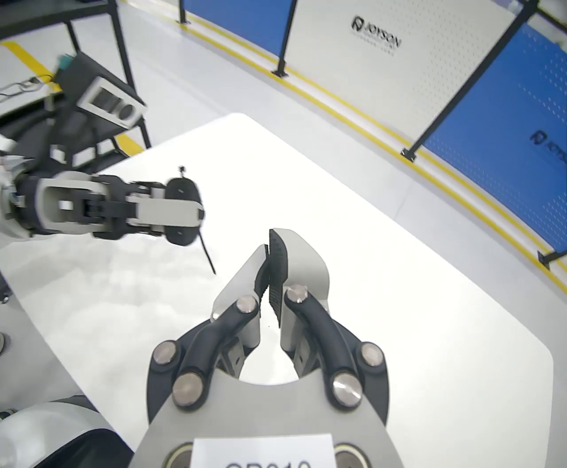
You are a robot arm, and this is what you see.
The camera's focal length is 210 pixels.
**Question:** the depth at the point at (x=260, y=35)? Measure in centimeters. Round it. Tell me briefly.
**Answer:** In this image, the depth of the point at (x=260, y=35) is roughly 150 centimeters.

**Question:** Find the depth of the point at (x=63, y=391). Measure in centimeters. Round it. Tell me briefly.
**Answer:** The point at (x=63, y=391) sits 57 centimeters from the camera.

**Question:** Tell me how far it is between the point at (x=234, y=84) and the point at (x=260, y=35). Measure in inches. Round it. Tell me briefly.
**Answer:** As the crow flies, the point at (x=234, y=84) to the point at (x=260, y=35) is 16 inches.

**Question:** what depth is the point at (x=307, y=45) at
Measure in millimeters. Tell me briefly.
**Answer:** In this image, the depth of the point at (x=307, y=45) is roughly 1415 millimeters.

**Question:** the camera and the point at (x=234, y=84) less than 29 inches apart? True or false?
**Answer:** false

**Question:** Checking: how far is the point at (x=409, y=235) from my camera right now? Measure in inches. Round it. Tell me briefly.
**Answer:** Measured from the camera, the point at (x=409, y=235) is 19 inches away.

